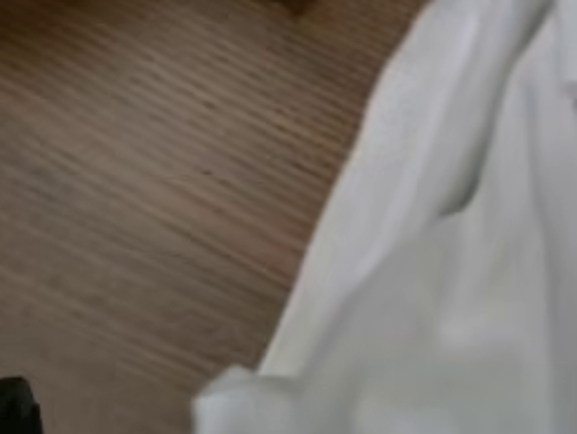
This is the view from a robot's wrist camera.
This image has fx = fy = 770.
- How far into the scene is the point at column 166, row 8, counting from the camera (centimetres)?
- approximately 19.1 cm
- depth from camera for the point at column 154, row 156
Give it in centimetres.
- approximately 18.8 cm
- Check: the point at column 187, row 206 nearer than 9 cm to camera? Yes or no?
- no
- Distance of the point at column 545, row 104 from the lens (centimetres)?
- approximately 16.7 cm
